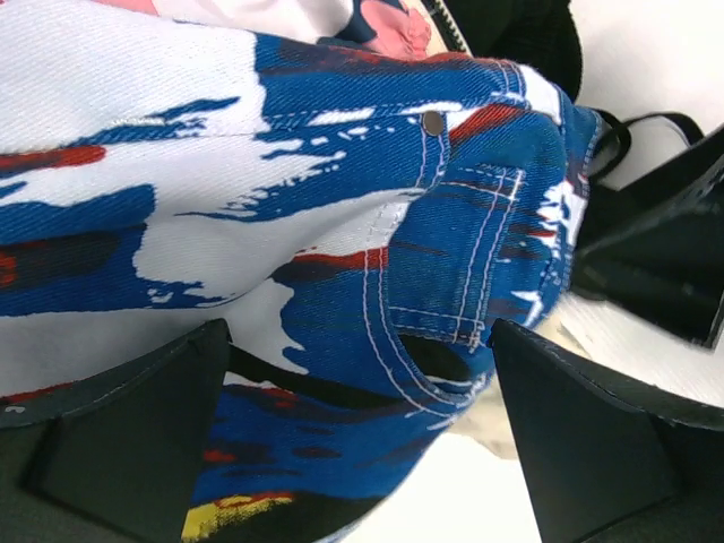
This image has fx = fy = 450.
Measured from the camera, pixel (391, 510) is 0.280 m away.
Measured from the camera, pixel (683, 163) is 0.257 m away.
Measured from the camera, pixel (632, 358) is 0.307 m away.
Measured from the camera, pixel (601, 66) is 0.308 m away.
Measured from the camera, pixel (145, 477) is 0.095 m away.
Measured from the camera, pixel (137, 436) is 0.092 m away.
